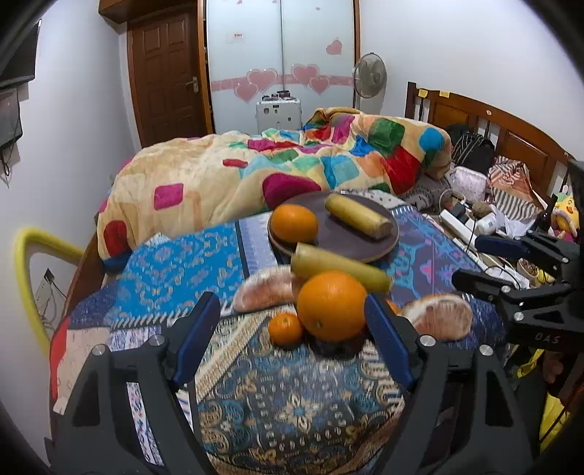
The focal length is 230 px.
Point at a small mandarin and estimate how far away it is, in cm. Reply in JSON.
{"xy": [285, 330], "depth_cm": 19.0}
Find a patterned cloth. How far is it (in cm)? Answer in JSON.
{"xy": [292, 402], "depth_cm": 15.1}
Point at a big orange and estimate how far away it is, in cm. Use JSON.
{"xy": [331, 306], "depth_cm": 17.0}
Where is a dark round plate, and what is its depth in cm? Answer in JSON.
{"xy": [379, 246], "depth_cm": 29.2}
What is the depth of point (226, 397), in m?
0.15
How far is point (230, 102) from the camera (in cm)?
172.6
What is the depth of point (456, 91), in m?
0.94
